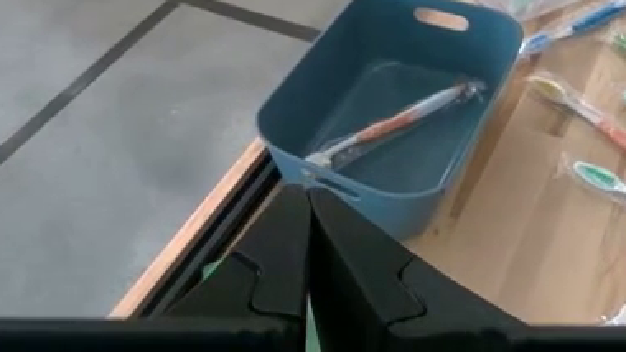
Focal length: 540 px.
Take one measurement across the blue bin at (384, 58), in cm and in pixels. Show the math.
Actual span ≈ 15.3 cm
Opposite edges: (307, 53), (474, 138)
Apparent span = √((474 - 307)² + (138 - 53)²) = 187 px
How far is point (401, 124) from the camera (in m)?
0.443
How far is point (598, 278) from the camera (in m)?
0.349
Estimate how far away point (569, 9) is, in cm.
52.6
